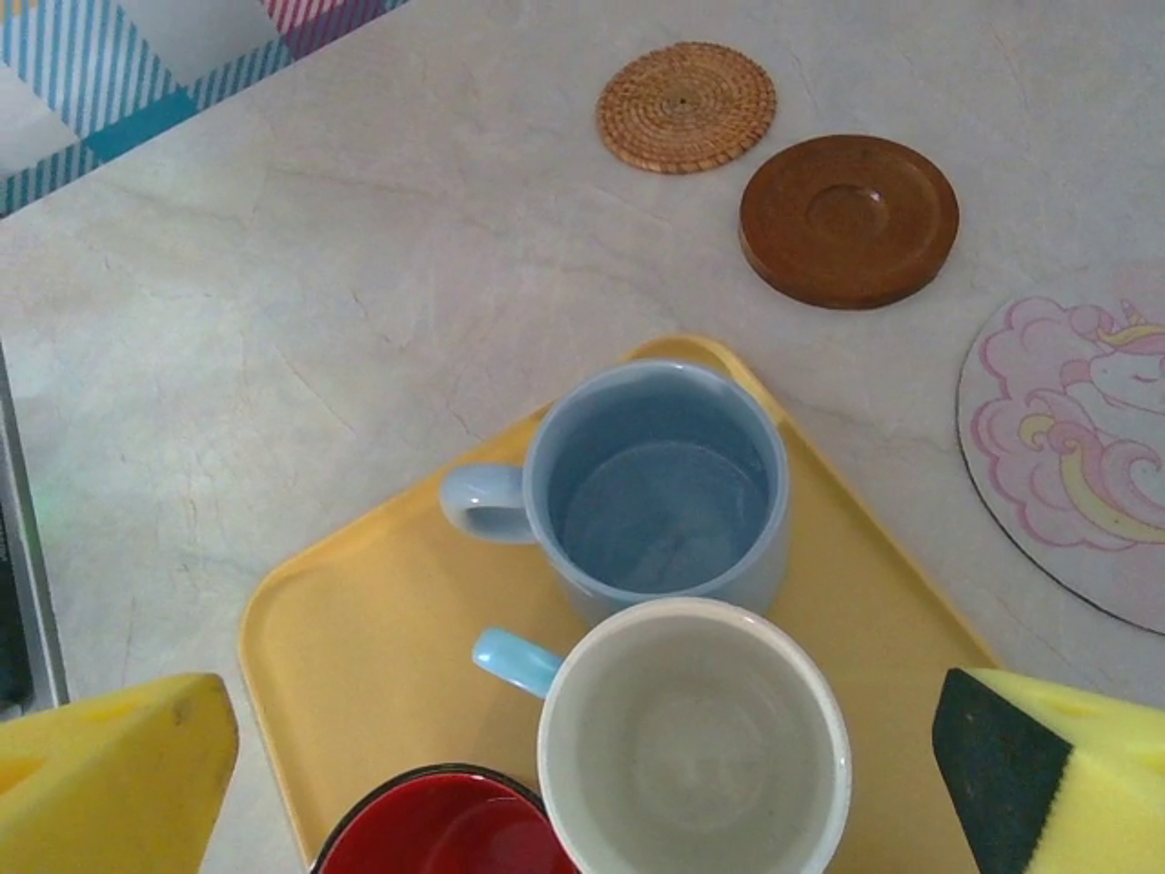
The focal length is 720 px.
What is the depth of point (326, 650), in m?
0.325
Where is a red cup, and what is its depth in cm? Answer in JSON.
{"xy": [437, 829], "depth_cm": 26.8}
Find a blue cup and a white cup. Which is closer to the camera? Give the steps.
Blue cup: pixel (665, 492), depth ≈ 32.5 cm
White cup: pixel (696, 747), depth ≈ 27.7 cm
Depths: 27.7 < 32.5
Closer to the camera: white cup
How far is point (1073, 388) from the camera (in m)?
0.320
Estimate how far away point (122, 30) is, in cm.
50.9
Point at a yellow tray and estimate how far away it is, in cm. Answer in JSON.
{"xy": [346, 619], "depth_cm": 33.0}
